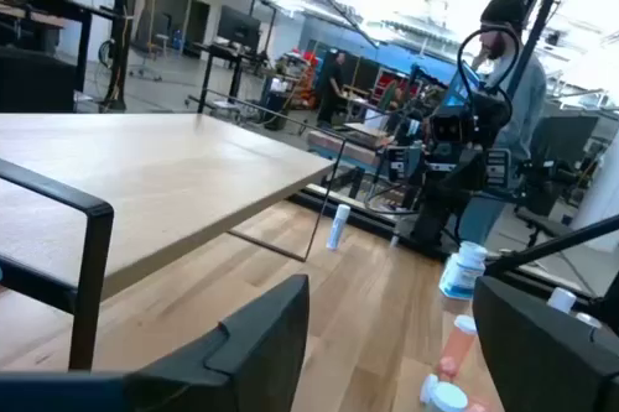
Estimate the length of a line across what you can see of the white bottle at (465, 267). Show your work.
True span ≈ 9.0 cm
Opposite edges: (450, 297), (477, 244)
Apparent span = sqrt((477 - 450)^2 + (297 - 244)^2) = 59 px
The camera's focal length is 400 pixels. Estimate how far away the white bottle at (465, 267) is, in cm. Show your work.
Depth = focal length * true span / apparent span = 400 * 9.0 / 59 = 61.0 cm
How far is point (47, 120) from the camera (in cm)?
30.5
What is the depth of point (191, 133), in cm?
39.9
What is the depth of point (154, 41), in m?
3.874
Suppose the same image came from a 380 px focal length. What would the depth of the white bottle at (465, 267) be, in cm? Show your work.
Depth = focal length * true span / apparent span = 380 * 9.0 / 59 = 58.0 cm
